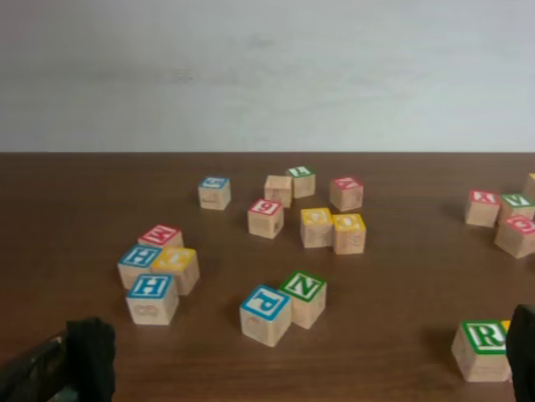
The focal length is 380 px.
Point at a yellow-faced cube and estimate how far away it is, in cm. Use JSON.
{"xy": [317, 225], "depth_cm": 38.9}
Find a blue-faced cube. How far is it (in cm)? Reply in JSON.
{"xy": [152, 299], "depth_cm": 29.4}
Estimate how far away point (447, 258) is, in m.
0.39
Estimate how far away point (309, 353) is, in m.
0.29
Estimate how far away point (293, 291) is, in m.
0.30
